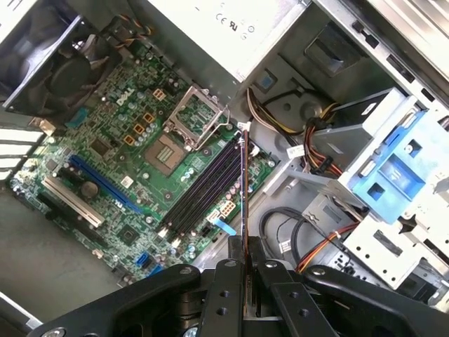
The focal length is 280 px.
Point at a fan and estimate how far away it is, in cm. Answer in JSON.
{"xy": [52, 71], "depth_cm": 22.1}
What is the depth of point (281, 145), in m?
0.37
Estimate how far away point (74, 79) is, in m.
0.25
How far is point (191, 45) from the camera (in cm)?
22.3
